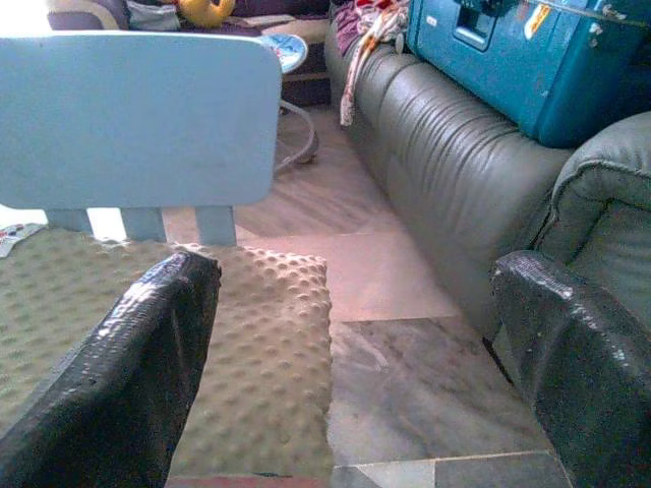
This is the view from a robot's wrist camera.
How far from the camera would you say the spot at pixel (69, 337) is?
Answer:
41 centimetres
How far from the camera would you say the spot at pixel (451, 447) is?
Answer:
76 centimetres
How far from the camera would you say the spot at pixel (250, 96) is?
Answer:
46 centimetres
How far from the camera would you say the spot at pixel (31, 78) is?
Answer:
44 centimetres
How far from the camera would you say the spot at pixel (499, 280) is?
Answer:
10 centimetres
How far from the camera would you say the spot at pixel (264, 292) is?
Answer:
49 centimetres
